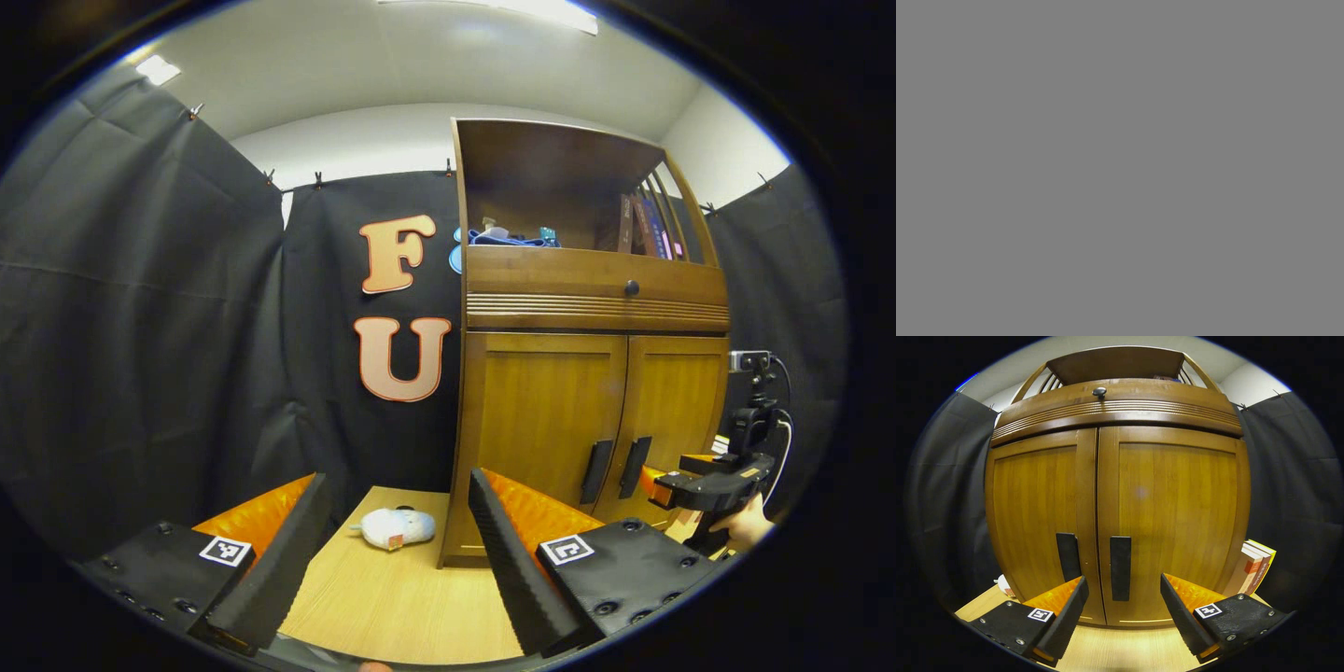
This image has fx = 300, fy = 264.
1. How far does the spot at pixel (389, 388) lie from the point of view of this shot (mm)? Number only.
990
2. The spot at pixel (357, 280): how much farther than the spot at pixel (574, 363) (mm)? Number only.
578
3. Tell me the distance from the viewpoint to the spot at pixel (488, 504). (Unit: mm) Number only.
112
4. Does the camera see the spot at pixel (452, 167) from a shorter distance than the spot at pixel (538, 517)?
No.
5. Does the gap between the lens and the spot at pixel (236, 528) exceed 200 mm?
No.
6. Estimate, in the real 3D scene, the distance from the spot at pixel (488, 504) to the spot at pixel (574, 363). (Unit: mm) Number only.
386
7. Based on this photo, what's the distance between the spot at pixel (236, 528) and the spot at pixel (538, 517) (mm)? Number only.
116
